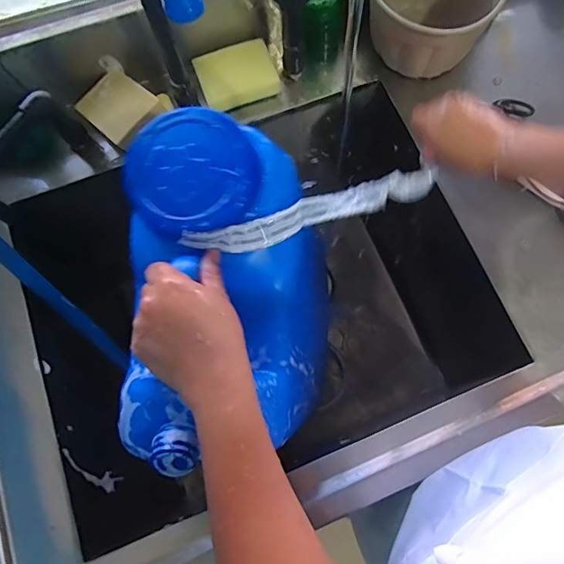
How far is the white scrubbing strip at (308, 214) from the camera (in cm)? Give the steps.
Edge pixels: (181, 244), (437, 169)
Real size ≈ 26.2 cm
Size in the image = √((437 - 181)² + (244 - 169)²) = 267 px
Focal length ≈ 440 px
Depth = focal length · real size / size in the image = 440 · 26.2 / 267 = 43.2 cm
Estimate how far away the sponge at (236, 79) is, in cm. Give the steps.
Edge pixels: (201, 88), (273, 63)
Real size ≈ 10.1 cm
Size in the image = √((273 - 201)² + (88 - 63)²) = 76 px
Depth = focal length · real size / size in the image = 440 · 10.1 / 76 = 58.5 cm
